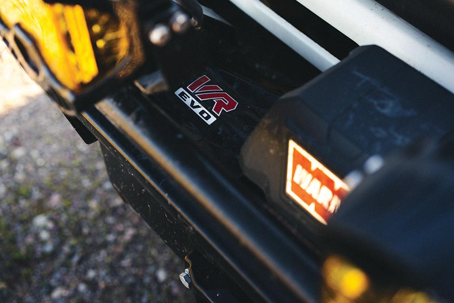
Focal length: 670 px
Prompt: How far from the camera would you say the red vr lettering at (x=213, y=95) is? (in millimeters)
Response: I'd say 796 millimeters.

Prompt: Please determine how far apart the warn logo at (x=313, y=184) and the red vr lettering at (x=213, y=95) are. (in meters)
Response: About 0.224 meters.

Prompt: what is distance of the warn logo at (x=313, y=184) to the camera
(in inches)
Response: I'd estimate 24.3 inches.

